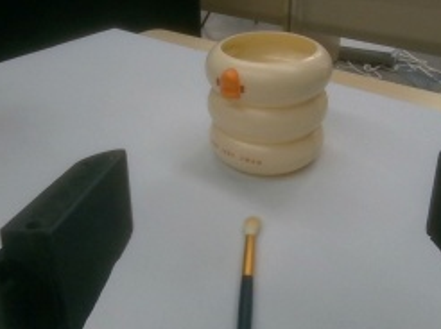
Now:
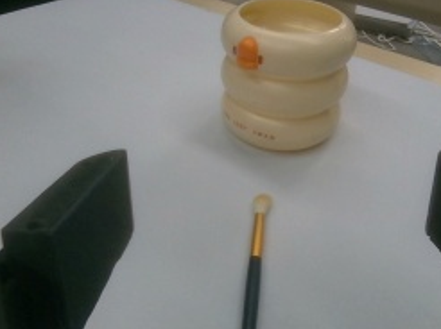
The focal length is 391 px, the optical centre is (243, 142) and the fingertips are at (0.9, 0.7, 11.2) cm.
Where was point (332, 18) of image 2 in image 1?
[308, 48]
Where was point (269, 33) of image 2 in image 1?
[250, 64]
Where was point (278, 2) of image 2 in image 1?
[258, 37]
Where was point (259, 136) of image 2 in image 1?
[246, 162]
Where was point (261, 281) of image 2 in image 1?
[254, 298]
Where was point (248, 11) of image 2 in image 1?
[229, 46]
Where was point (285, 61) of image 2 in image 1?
[266, 89]
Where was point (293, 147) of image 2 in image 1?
[279, 171]
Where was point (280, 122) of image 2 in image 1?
[266, 147]
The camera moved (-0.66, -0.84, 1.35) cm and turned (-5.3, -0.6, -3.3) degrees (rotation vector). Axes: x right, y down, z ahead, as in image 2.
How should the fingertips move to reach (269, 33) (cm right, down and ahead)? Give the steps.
In image 1: (250, 64)
Lens distortion: small
With the camera's turn undone = (250, 64) rotated by (5.3, 0.6, 3.3) degrees = (260, 26)
Parallax in x = 260 - 269 = -9 px, too small to triangulate
Depth by eye ≈ 26.6 cm
Right of the camera = (x - centre x) × depth / focal length = (269 - 243) × 26.6 / 391 = 1.8 cm
Down from the camera = (y - centre y) × depth / focal length = (33 - 142) × 26.6 / 391 = -7.4 cm
From the fingertips = (right, down, depth) - fingertips = (1.8, -7.4, 26.6) - (0.9, 0.7, 11.2) = (0.9, -8.1, 15.4) cm
Is that point where the fingertips would close? no
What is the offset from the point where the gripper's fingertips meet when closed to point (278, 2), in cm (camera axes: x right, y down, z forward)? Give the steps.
In image 1: (258, 37)
Lens distortion: small
With the camera's turn undone = (258, 37) rotated by (5.3, 0.6, 3.3) degrees = (270, -2)
Parallax in x = 270 - 278 = -8 px, too small to triangulate
Depth by eye ≈ 32.9 cm
Right of the camera = (x - centre x) × depth / focal length = (278 - 243) × 32.9 / 391 = 2.9 cm
Down from the camera = (y - centre y) × depth / focal length = (2 - 142) × 32.9 / 391 = -11.8 cm
From the fingertips = (right, down, depth) - fingertips = (2.9, -11.8, 32.9) - (0.9, 0.7, 11.2) = (2.0, -12.5, 21.7) cm
Is that point where the fingertips would close? no
